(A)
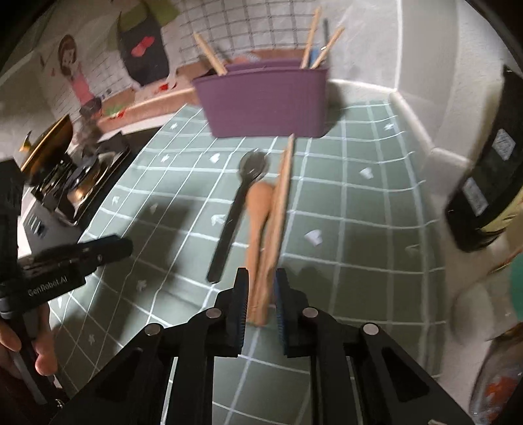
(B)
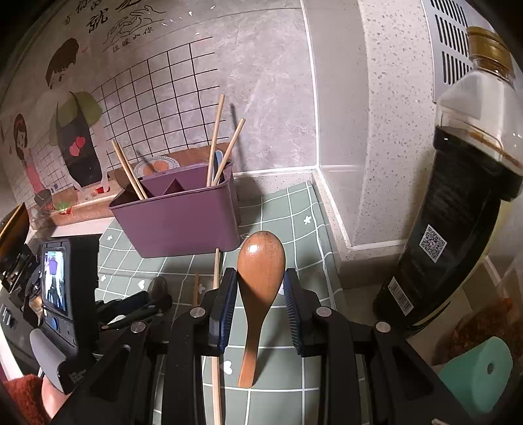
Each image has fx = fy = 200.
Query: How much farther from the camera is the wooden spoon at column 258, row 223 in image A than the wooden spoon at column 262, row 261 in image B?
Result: 7 cm.
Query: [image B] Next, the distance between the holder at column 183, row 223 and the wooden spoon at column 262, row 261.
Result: 17 cm.
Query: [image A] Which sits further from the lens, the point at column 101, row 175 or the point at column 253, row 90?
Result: The point at column 101, row 175.
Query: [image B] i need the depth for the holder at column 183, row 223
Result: 25 cm.
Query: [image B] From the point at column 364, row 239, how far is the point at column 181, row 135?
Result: 33 cm.
